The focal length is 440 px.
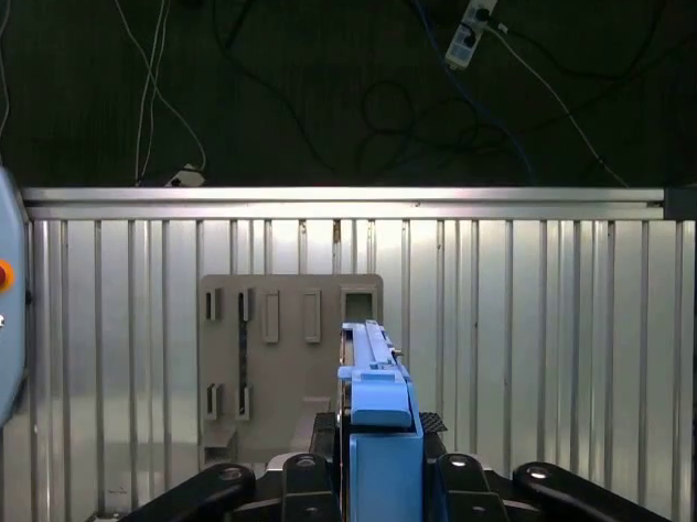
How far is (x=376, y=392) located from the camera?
13.2 centimetres

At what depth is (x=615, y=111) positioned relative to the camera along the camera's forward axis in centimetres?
134.5

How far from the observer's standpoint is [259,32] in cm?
132.9

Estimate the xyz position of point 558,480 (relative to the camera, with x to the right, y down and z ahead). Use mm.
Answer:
(51, 53, 104)

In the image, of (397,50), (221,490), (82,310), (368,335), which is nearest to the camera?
(221,490)

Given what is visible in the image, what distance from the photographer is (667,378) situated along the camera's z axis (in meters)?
0.507

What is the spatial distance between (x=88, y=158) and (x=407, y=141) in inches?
38.78

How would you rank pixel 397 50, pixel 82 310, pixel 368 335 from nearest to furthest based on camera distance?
pixel 368 335
pixel 82 310
pixel 397 50

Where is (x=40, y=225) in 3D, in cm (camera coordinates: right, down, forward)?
(-35.9, -4.2, 50.3)

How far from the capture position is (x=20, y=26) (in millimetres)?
1343

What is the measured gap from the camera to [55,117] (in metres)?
1.341

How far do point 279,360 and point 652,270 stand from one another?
44.6cm

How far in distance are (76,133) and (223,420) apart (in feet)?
4.058

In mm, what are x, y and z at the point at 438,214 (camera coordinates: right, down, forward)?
(104, -54, 508)

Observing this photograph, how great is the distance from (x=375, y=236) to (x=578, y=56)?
122.7 centimetres

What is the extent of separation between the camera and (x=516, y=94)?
4.397 feet

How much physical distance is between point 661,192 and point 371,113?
0.956 m

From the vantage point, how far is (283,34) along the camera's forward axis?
4.361 ft

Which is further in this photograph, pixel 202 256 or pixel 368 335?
pixel 202 256

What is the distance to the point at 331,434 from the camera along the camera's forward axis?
13.8 centimetres

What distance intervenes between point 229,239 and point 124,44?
118.7 centimetres

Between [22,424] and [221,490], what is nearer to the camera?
[221,490]

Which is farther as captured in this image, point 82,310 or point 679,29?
point 679,29
